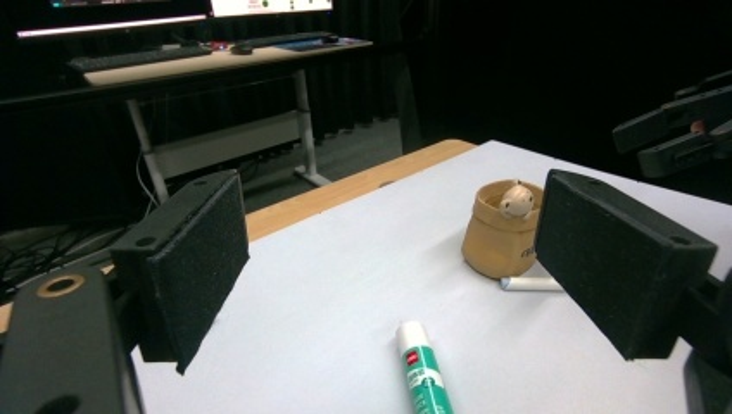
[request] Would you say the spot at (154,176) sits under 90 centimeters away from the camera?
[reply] No
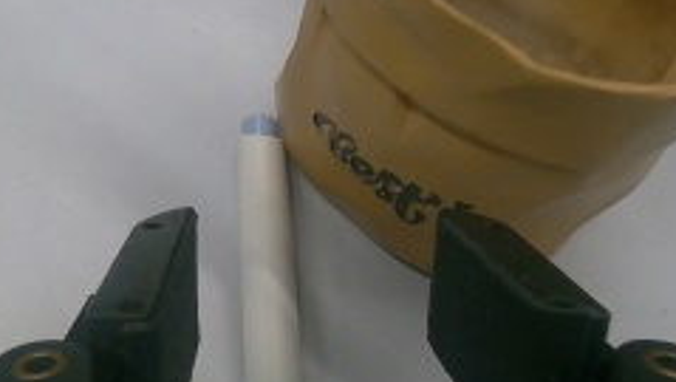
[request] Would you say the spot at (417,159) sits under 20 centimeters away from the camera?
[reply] Yes
